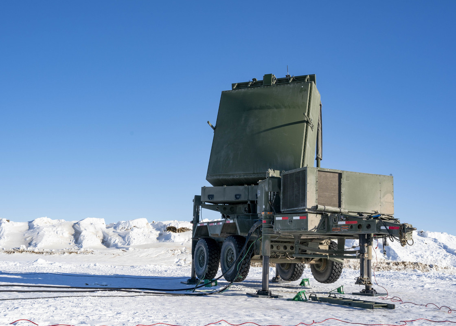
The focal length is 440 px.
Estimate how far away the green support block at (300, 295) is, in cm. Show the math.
Opposite edges: (291, 299), (307, 299)
Actual size ≈ 33.5 cm
Apparent size = 307 − 291 = 16 px
Distance = focal length × actual size ÷ apparent size = 440 × 33.5 ÷ 16 = 921.2 cm
